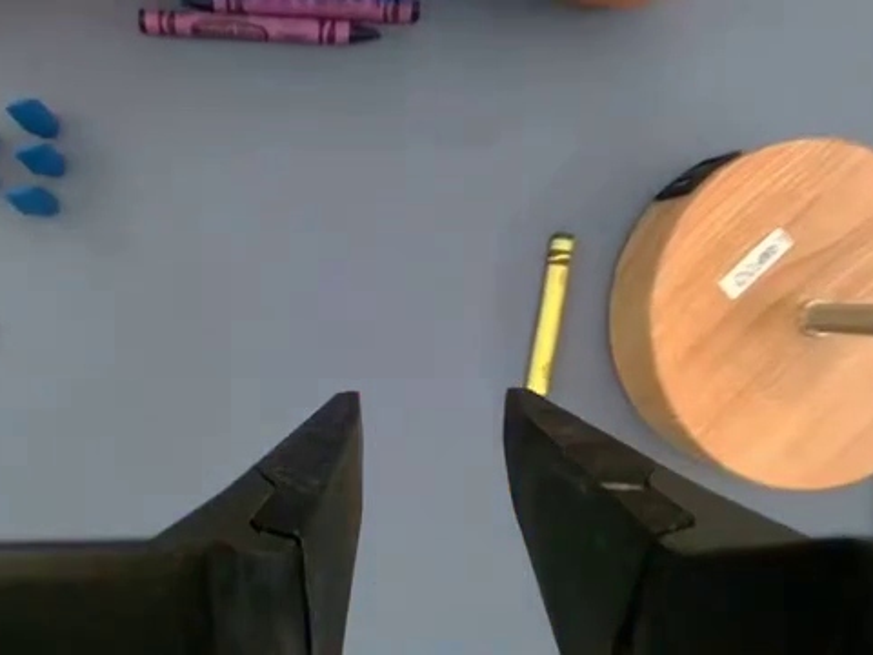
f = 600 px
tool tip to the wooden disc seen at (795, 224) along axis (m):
0.13
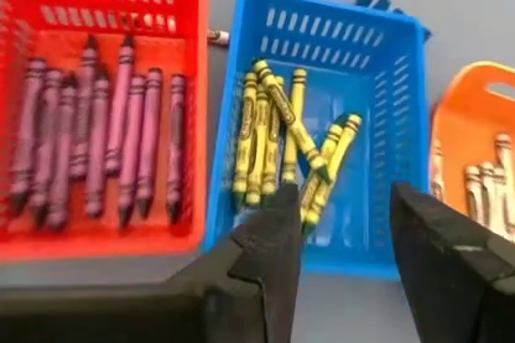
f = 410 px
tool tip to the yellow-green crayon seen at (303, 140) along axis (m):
0.14
